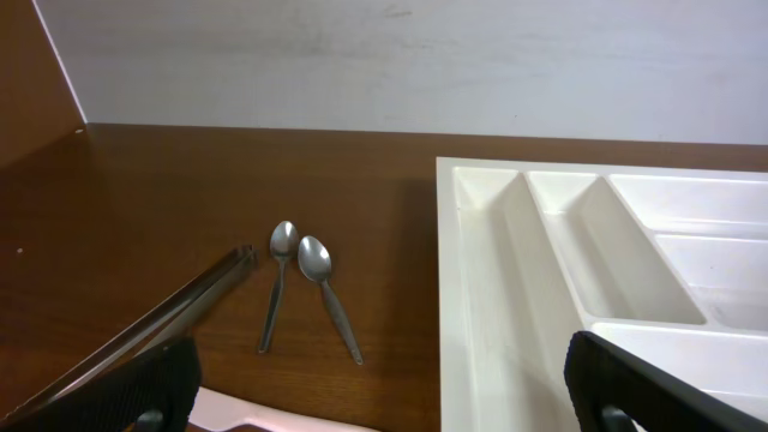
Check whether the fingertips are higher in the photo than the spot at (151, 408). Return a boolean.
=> true
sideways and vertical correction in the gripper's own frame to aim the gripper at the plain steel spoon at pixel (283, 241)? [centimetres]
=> left: 9.8 cm, down: 11.5 cm
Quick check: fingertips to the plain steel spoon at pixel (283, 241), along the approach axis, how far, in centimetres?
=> roughly 25.7 cm
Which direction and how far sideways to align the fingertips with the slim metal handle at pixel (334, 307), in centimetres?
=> left: 4.2 cm
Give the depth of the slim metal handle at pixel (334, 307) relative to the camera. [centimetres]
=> roughly 32.2 cm
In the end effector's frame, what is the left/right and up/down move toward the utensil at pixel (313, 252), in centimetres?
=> left: 6.4 cm, down: 10.9 cm
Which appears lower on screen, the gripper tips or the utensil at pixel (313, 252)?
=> the gripper tips
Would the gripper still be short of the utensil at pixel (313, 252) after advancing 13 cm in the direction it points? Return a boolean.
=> true
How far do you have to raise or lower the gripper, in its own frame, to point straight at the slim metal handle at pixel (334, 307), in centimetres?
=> down: 13.7 cm
